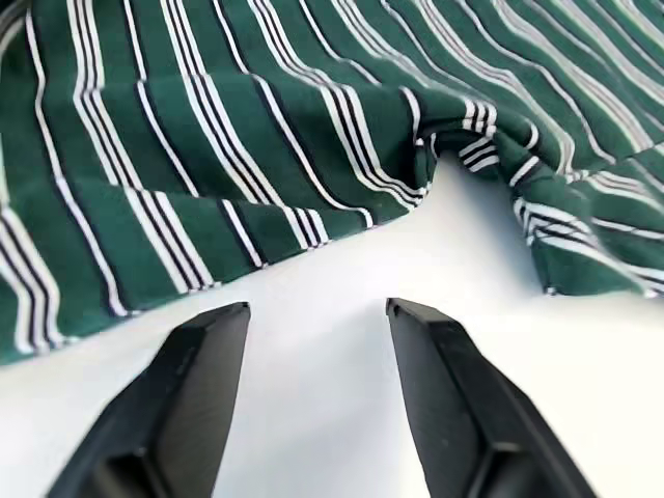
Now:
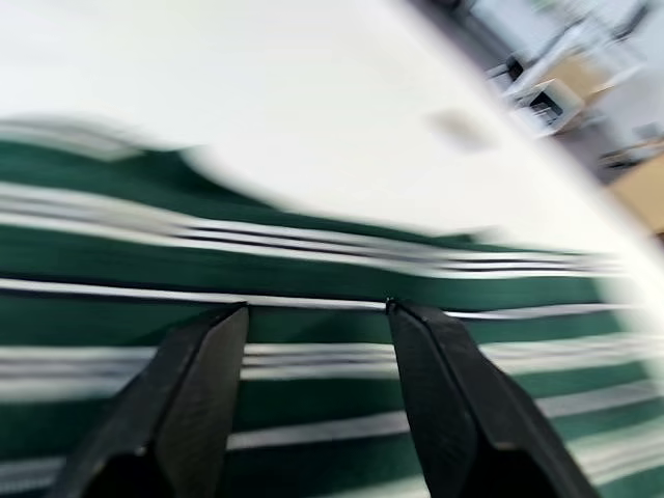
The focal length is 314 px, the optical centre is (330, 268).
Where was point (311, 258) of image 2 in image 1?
moved
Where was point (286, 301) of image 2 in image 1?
moved
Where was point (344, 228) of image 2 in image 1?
moved
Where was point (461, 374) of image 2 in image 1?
on the gripper
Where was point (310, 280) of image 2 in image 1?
moved
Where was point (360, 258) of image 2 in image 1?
moved
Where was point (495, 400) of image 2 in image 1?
on the gripper
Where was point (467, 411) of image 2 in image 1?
on the gripper
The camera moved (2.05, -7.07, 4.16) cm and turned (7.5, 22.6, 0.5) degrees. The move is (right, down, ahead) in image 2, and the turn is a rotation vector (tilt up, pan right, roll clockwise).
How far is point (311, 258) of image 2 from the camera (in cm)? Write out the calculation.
In image 1: it moved, so can't triangulate
Depth by eye ≈ 12.2 cm
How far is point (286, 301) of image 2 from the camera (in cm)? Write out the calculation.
In image 1: it moved, so can't triangulate
Depth by eye ≈ 10.8 cm
